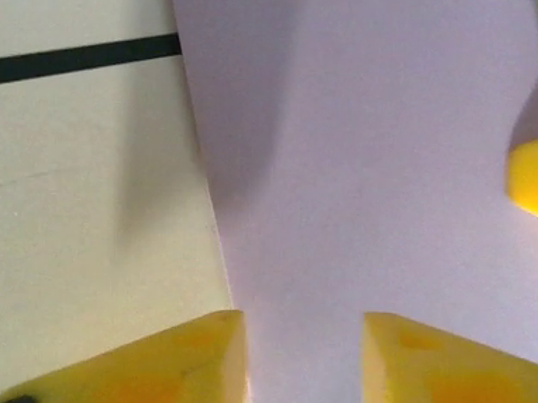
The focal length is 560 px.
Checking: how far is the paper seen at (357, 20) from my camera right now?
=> roughly 0.125 metres
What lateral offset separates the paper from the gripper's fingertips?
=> right: 0.013 metres
